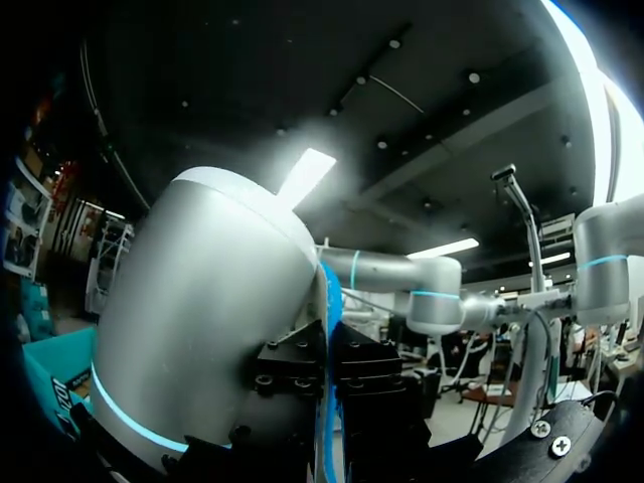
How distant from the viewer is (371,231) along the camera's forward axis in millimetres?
3826

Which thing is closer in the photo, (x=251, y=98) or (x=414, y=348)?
(x=251, y=98)

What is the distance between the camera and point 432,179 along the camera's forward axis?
7.625 ft

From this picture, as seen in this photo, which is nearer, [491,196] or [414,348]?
[414,348]

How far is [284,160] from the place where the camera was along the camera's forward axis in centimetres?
250.5

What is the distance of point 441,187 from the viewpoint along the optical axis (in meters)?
2.423

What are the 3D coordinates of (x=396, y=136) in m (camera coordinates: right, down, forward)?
(0.714, -1.158, 1.919)

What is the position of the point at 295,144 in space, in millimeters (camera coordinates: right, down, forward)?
(-379, -1188, 2228)

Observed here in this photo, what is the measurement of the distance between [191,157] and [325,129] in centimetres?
205.7

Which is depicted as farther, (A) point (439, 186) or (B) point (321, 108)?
(A) point (439, 186)

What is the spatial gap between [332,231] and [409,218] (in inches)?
57.43

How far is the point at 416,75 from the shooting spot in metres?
1.221

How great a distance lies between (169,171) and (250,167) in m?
1.687

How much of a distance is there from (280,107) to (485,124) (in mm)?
1912

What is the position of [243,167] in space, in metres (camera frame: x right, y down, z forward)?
(-1.204, -1.132, 2.688)

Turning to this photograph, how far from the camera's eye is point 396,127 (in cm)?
180.7

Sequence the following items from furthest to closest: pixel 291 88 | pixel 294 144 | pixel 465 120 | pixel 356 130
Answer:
pixel 294 144
pixel 356 130
pixel 291 88
pixel 465 120

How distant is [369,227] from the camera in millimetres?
3691

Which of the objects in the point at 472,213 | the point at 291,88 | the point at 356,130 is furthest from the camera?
the point at 472,213

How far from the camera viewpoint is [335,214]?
3.477 metres

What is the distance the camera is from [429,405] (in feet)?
5.064

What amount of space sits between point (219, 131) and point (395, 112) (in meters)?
1.993

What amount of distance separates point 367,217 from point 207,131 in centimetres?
271.0
